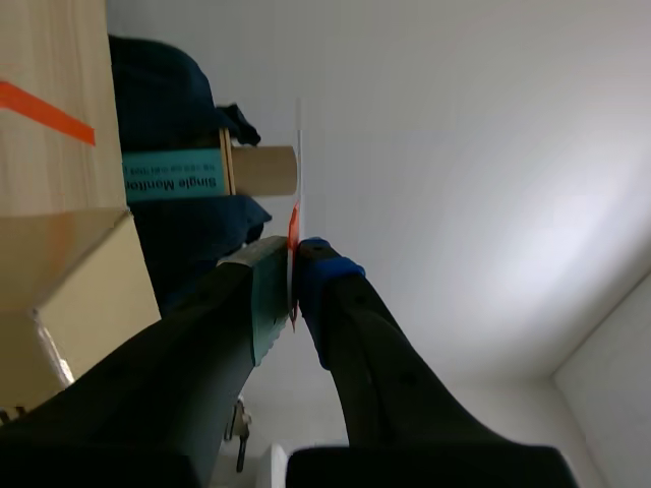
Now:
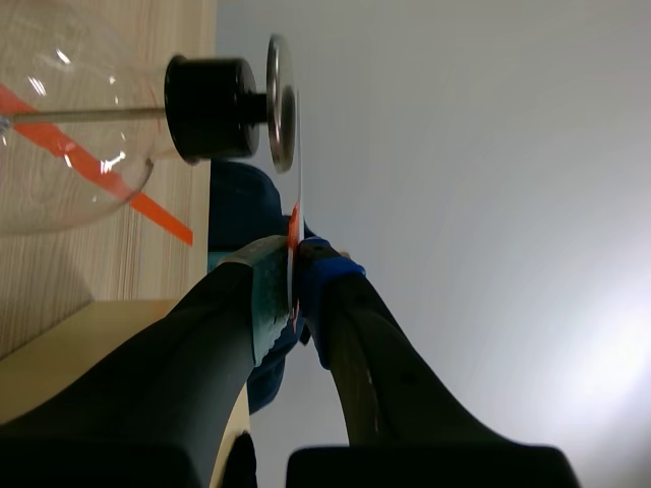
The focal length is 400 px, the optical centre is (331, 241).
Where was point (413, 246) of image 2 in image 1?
[367, 142]
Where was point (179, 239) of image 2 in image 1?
[72, 137]
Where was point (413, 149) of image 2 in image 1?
[366, 29]
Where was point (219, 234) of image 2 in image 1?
[136, 132]
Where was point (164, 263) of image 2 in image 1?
[52, 168]
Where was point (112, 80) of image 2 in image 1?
out of view
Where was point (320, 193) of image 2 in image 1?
[263, 83]
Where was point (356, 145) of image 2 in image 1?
[300, 24]
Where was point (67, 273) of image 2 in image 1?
out of view
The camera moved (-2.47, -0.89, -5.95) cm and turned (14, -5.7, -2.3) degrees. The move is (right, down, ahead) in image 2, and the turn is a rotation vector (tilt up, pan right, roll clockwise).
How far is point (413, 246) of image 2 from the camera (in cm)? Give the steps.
Match in image 1: (367, 142)
Lens distortion: small
With the camera's turn undone = (367, 142) rotated by (-14, 5.7, 2.3) degrees = (408, 243)
Disparity in x = 408 − 413 = -5 px, too small to triangulate
Estimated depth ≈ 117.4 cm
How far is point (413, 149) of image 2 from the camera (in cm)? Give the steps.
Match in image 1: (366, 29)
Lens distortion: small
With the camera's turn undone = (366, 29) rotated by (-14, 5.7, 2.3) degrees = (408, 142)
Disparity in y = 142 − 149 = -7 px, too small to triangulate
Estimated depth ≈ 102.9 cm
